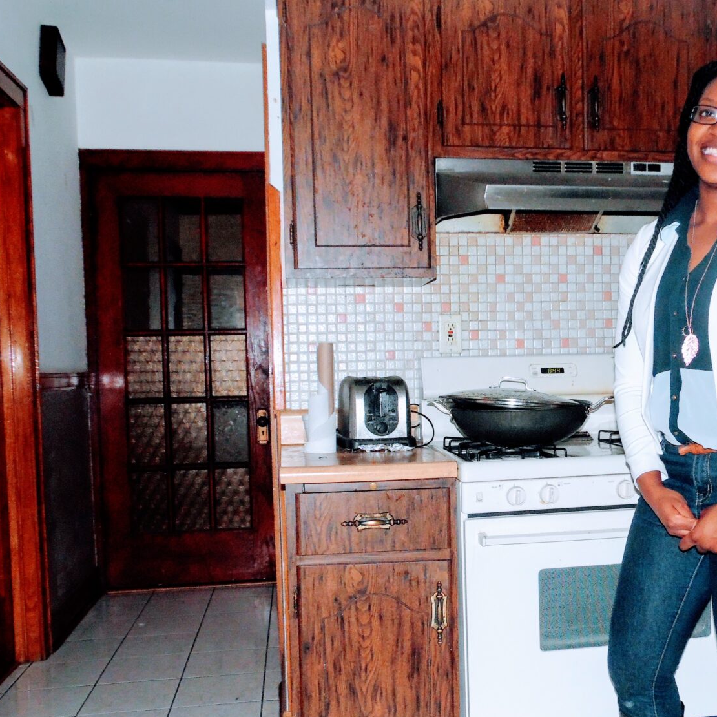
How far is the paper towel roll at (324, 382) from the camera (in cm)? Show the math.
Endpoints: (326, 341), (328, 414)
Physical span ≈ 19.6 cm
Span in the image = √((328 − 326)² + (414 − 341)²) = 73 px
Focal length ≈ 830 px
Depth = focal length × physical span / span in the image = 830 × 19.6 / 73 = 222.8 cm
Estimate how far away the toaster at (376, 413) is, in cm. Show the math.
Endpoints: (337, 414), (410, 414)
Physical span ≈ 19.9 cm
Span in the image = 410 − 337 = 73 px
Depth = focal length × physical span / span in the image = 830 × 19.9 / 73 = 226.3 cm
